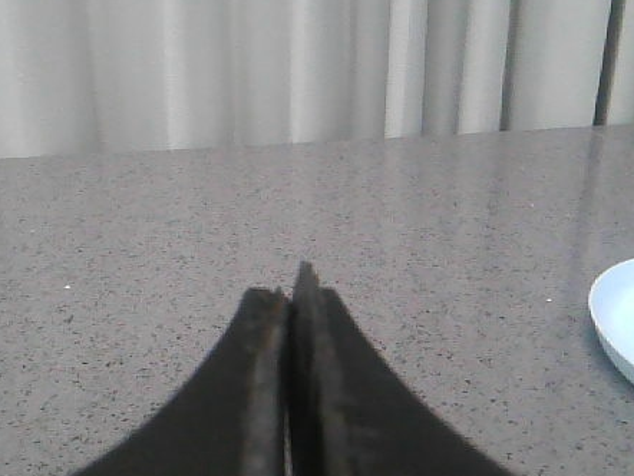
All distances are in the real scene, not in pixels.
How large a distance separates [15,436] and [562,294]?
0.343 m

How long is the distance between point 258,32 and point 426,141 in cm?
21.9

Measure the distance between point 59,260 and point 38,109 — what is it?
0.251 metres

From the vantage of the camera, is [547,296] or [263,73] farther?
[263,73]

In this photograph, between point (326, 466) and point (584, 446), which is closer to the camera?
point (326, 466)

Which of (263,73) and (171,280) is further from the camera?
(263,73)

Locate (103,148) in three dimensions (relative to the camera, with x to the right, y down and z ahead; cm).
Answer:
(-23.1, -9.7, 75.1)

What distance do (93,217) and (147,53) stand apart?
207mm

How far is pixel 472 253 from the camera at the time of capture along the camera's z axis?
0.534 meters

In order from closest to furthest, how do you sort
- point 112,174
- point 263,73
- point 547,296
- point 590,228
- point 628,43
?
point 547,296 < point 590,228 < point 112,174 < point 263,73 < point 628,43

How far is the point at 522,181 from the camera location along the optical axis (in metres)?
0.666

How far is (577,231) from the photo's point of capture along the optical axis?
0.568 m

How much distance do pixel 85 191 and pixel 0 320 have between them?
0.216 metres

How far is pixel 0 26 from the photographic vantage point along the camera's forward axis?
65.6cm

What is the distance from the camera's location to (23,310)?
0.459 meters

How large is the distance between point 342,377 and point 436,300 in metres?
0.391

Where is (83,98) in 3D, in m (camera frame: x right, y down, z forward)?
(-0.244, -0.146, 0.721)

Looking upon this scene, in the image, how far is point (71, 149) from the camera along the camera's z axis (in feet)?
2.415

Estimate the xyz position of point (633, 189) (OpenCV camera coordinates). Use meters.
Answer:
(0.285, -0.044, 0.648)

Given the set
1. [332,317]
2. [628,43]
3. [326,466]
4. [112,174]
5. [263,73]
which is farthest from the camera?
[628,43]

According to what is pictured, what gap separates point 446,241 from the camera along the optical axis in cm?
55.1

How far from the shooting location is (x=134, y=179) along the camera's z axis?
2.195 feet

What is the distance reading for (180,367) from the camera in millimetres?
406
